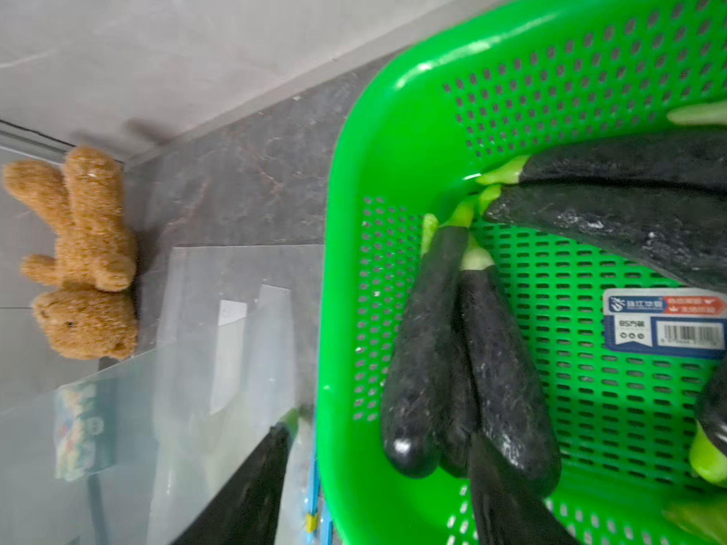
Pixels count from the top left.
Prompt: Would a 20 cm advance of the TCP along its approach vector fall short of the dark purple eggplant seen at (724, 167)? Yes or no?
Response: No

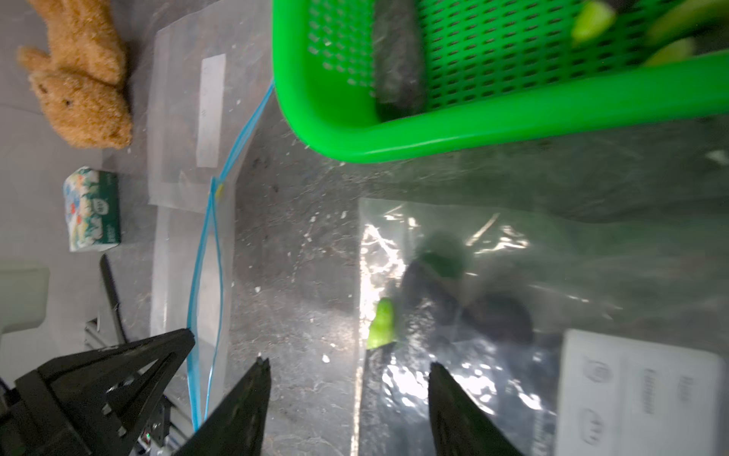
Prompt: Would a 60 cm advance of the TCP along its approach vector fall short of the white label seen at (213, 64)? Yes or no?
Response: No

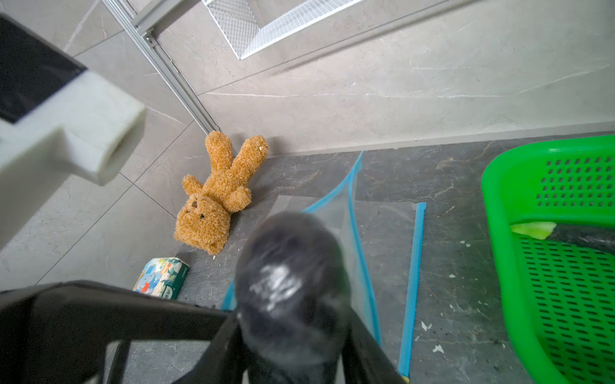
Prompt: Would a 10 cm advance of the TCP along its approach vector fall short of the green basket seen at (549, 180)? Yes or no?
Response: Yes

